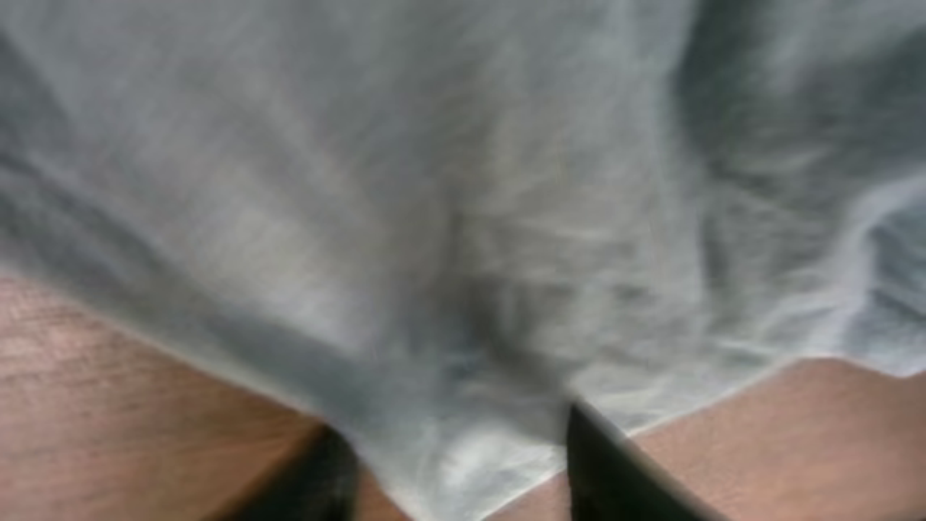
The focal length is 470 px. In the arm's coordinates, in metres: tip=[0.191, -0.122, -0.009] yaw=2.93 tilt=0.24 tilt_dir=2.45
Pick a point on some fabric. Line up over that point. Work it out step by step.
Fabric: pixel (449, 212)
Going straight down, the gripper lands at: (455, 407)
Offset right in the image: about 0.000 m
Offset up in the image: about 0.045 m
Image right, in the arm's axes = (cos(yaw), sin(yaw)) = (cos(2.93), sin(2.93)) = (-0.978, 0.210)
Image up, in the arm's axes = (-sin(yaw), cos(yaw)) = (-0.210, -0.978)
Move = offset right * image right + offset up * image up = 0.000 * (-0.978, 0.210) + 0.045 * (-0.210, -0.978) = (-0.009, -0.044) m
Target = tip + move = (0.191, -0.122) + (-0.009, -0.044) = (0.182, -0.166) m
Distance to move = sqrt((-0.009)^2 + (-0.044)^2) = 0.045 m
Already lined up (within 0.02 m)? 0.045 >= 0.02, so no
